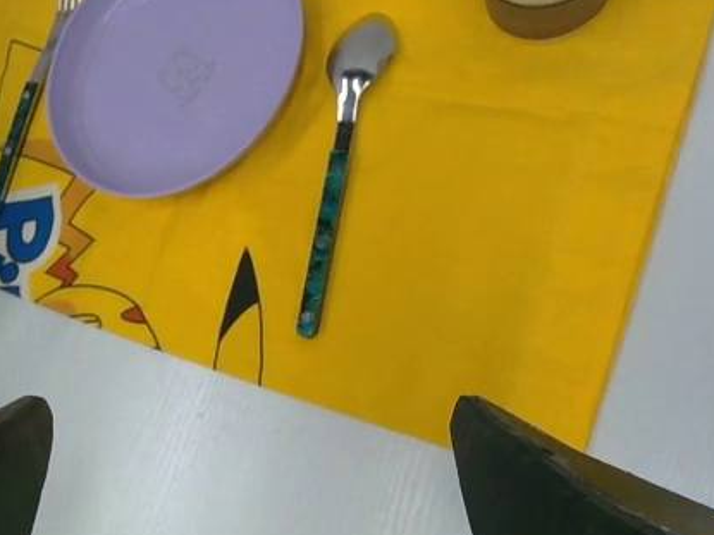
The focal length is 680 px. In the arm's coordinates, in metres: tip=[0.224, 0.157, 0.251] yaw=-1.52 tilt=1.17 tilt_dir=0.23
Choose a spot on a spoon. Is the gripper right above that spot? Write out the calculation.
Spoon: at (360, 55)
Going straight down, the gripper lands at: (425, 464)
Offset right in the picture ~ -0.022 m
Offset up in the picture ~ 0.249 m
Picture right, in the arm's axes = (cos(yaw), sin(yaw)) = (cos(-1.52), sin(-1.52)) = (0.051, -0.999)
Picture up, in the arm's axes = (-sin(yaw), cos(yaw)) = (0.999, 0.051)
Move = offset right * picture right + offset up * picture up = -0.022 * (0.051, -0.999) + 0.249 * (0.999, 0.051) = (0.248, 0.035) m
New position = tip + move = (0.224, 0.157) + (0.248, 0.035) = (0.472, 0.192) m
Distance to move = sqrt(0.248**2 + 0.035**2) = 0.250 m
Lined up (within 0.02 m)? 0.250 >= 0.02, so no
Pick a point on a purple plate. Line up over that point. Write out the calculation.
Purple plate: at (176, 59)
Going straight down, the gripper lands at: (425, 464)
Offset right in the picture ~ -0.157 m
Offset up in the picture ~ 0.285 m
Picture right, in the arm's axes = (cos(yaw), sin(yaw)) = (cos(-1.52), sin(-1.52)) = (0.051, -0.999)
Picture up, in the arm's axes = (-sin(yaw), cos(yaw)) = (0.999, 0.051)
Move = offset right * picture right + offset up * picture up = -0.157 * (0.051, -0.999) + 0.285 * (0.999, 0.051) = (0.277, 0.171) m
New position = tip + move = (0.224, 0.157) + (0.277, 0.171) = (0.501, 0.328) m
Distance to move = sqrt(0.277**2 + 0.171**2) = 0.326 m
Lined up to begin with (within 0.02 m)? 0.326 >= 0.02, so no
